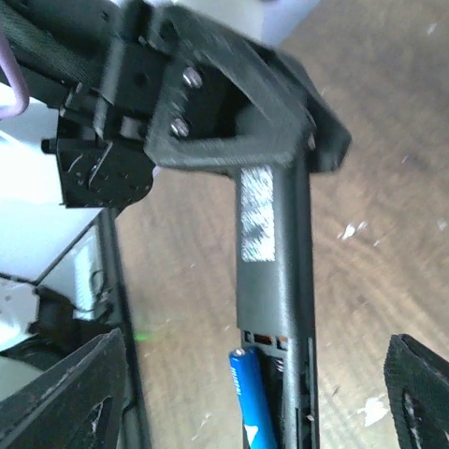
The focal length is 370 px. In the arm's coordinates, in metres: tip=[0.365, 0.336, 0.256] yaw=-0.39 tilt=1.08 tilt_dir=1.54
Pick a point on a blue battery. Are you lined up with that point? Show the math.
Blue battery: pixel (246, 371)
Spot straight below the gripper: (276, 358)
Gap right in the image ~ -0.008 m
Gap up in the image ~ -0.003 m
Image right, in the arm's axes = (cos(yaw), sin(yaw)) = (cos(-0.39), sin(-0.39)) = (0.925, -0.380)
Image up, in the arm's axes = (-sin(yaw), cos(yaw)) = (0.380, 0.925)
Move = gap right * image right + gap up * image up = -0.008 * (0.925, -0.380) + (-0.003) * (0.380, 0.925) = (-0.009, 0.000) m
Goal = tip + move = (0.365, 0.336) + (-0.009, 0.000) = (0.356, 0.336) m
Length of the move = sqrt((-0.009)**2 + 0.000**2) = 0.009 m
Lined up (within 0.02 m)? 0.009 < 0.02, so yes
